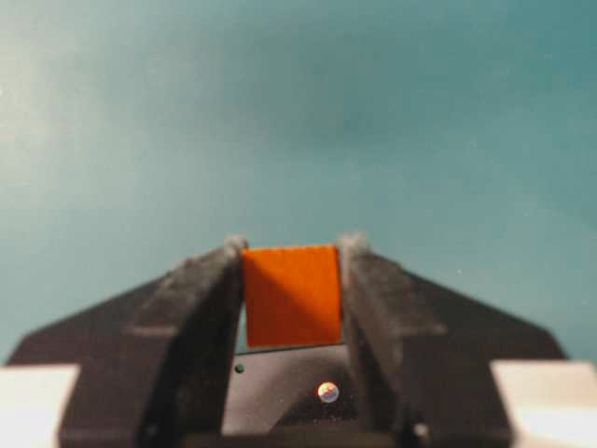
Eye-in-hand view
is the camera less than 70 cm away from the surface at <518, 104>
yes
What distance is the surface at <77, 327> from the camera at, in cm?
9.2 cm
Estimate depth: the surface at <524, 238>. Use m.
0.334 m
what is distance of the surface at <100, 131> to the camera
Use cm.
34.8 cm
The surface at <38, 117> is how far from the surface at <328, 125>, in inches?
6.6 in
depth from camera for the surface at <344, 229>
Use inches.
13.3 in
